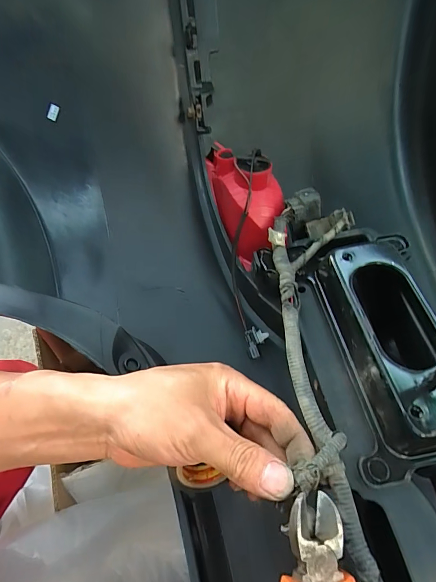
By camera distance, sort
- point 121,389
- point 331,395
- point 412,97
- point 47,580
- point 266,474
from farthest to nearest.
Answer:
point 412,97
point 47,580
point 331,395
point 121,389
point 266,474

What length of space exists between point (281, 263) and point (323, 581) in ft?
0.776

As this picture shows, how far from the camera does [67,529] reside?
29.7 centimetres

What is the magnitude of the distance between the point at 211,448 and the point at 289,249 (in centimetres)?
21.7

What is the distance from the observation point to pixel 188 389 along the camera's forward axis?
0.728 feet

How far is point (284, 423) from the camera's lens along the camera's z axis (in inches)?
8.61

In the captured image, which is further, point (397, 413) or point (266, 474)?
point (397, 413)

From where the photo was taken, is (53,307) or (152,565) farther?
(152,565)

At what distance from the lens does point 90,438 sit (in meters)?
0.231

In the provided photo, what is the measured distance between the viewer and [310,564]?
170 millimetres

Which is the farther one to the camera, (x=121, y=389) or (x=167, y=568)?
(x=167, y=568)

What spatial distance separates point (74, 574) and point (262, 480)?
0.981ft

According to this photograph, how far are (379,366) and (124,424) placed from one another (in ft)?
0.621

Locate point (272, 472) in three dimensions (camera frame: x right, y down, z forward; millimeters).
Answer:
(32, 106, 197)

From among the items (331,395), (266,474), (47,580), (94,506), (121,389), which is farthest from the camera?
(47,580)

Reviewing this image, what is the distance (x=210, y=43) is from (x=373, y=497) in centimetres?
46.6

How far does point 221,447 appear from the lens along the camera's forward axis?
0.205 meters

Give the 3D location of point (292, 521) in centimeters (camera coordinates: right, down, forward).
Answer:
(4.0, 12.2, 17.9)

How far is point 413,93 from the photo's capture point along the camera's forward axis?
0.391 meters

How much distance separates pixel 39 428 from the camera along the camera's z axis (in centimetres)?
24.2

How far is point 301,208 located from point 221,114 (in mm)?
195

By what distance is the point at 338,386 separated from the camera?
0.924 feet

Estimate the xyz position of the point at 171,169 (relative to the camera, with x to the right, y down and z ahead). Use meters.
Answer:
(-0.059, -0.155, 0.431)
